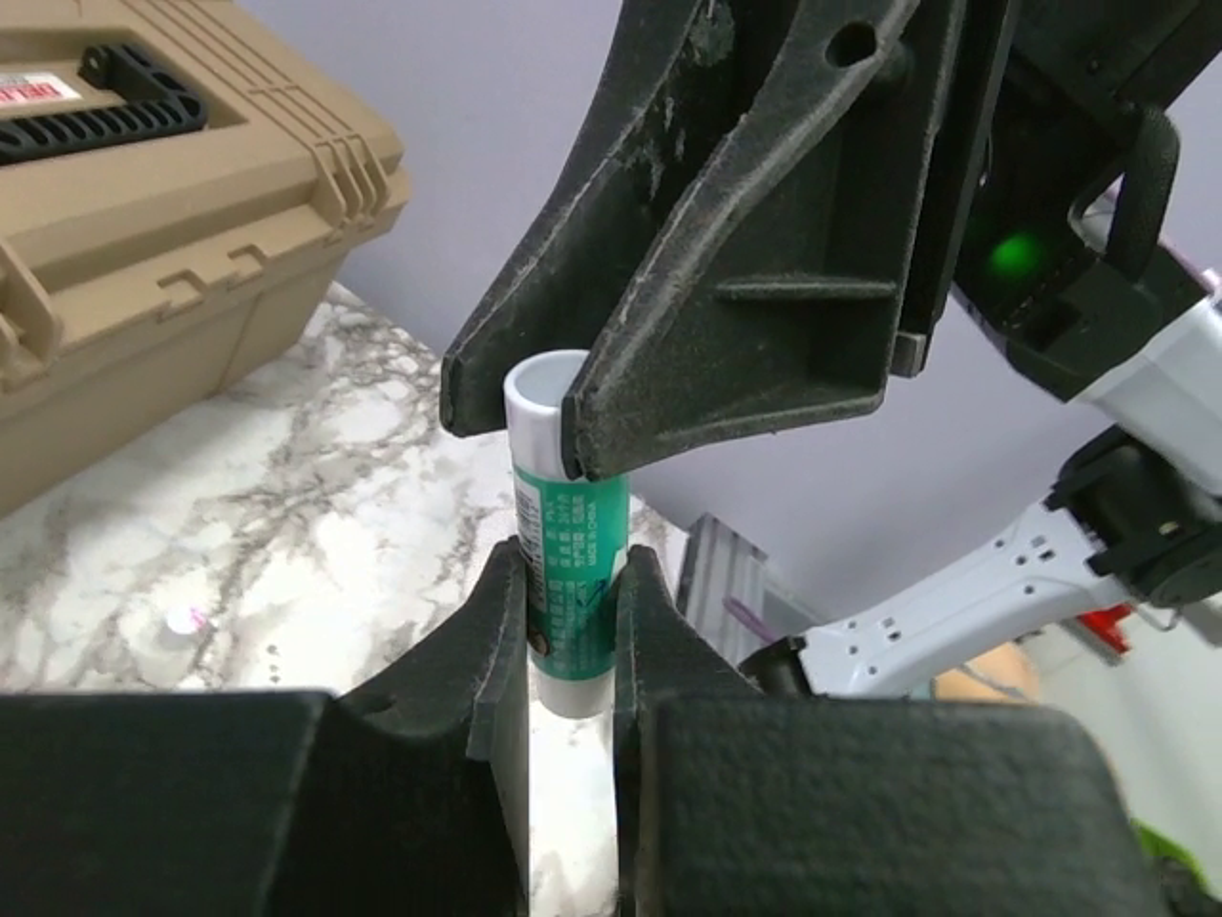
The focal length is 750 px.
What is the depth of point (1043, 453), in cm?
73.1
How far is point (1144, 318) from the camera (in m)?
0.238
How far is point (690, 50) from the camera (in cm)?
13.5
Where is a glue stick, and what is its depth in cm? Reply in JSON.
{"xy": [569, 520], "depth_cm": 12.2}
